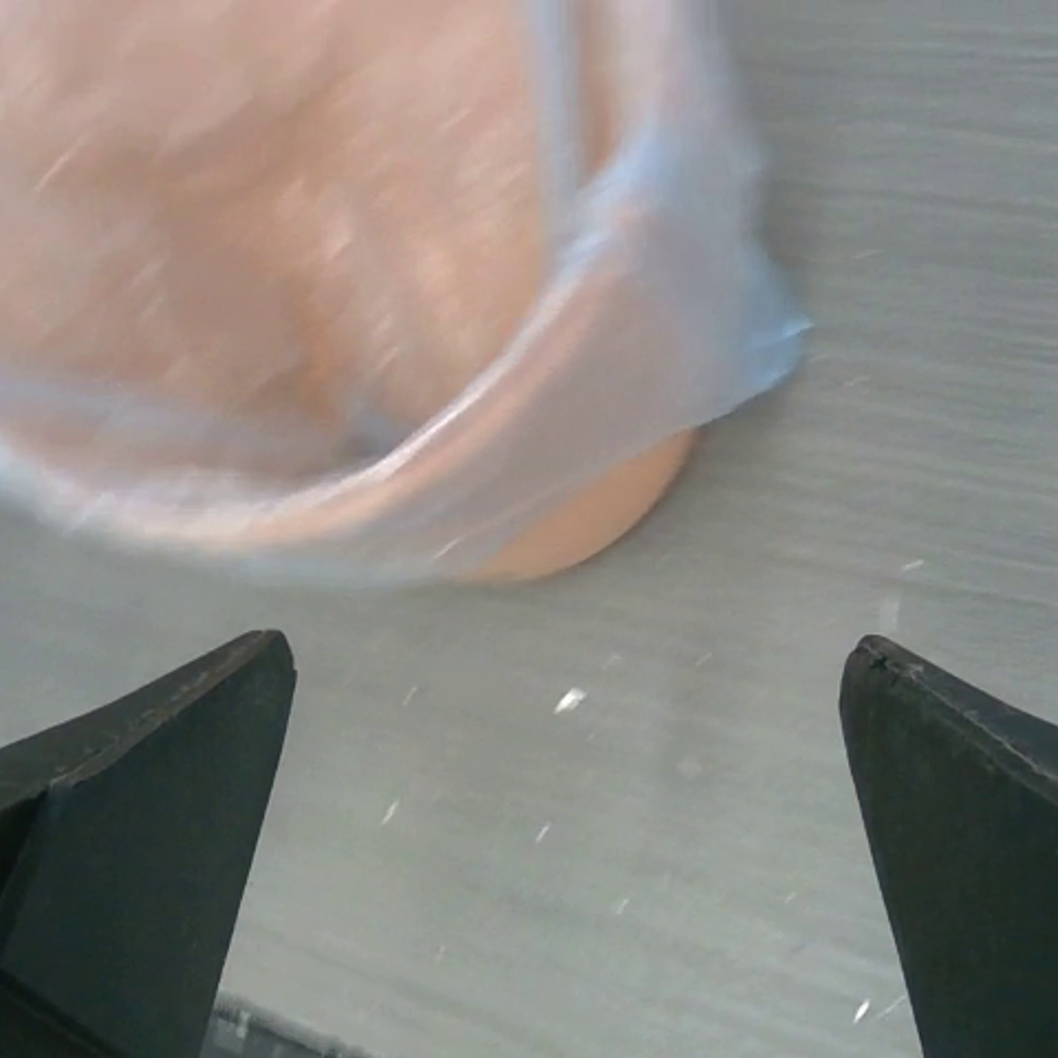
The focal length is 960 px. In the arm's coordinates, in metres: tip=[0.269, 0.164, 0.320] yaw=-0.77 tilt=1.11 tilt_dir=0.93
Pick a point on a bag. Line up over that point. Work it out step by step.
Bag: at (331, 287)
Going straight down, the gripper lands at: (736, 722)
Gap right in the picture ≈ -0.172 m
Gap up in the picture ≈ 0.199 m
Picture right, in the arm's axes = (cos(yaw), sin(yaw)) = (cos(-0.77), sin(-0.77)) = (0.718, -0.696)
Picture up, in the arm's axes = (-sin(yaw), cos(yaw)) = (0.696, 0.718)
Move = gap right × picture right + gap up × picture up = -0.172 × (0.718, -0.696) + 0.199 × (0.696, 0.718) = (0.015, 0.263) m
Target = tip + move = (0.269, 0.164) + (0.015, 0.263) = (0.284, 0.427) m
Length of the move = √(0.015² + 0.263²) = 0.263 m
Lined up to begin with (within 0.02 m)? 0.263 ≥ 0.02, so no
